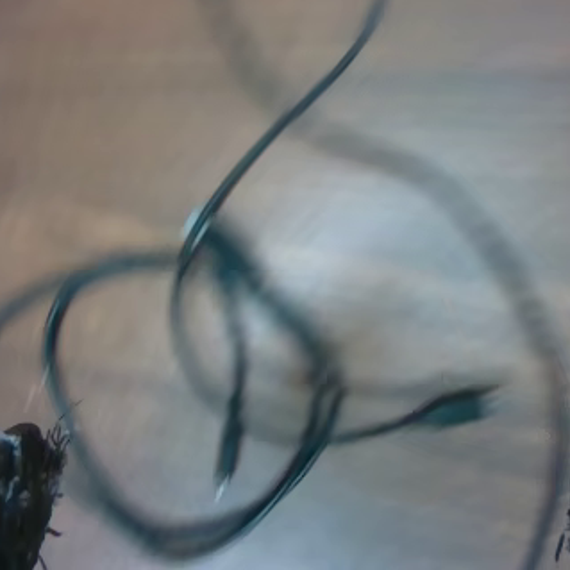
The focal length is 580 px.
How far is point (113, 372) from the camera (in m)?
0.285
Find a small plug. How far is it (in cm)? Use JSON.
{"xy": [460, 408], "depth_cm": 27.3}
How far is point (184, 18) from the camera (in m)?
0.302
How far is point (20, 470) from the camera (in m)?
0.080
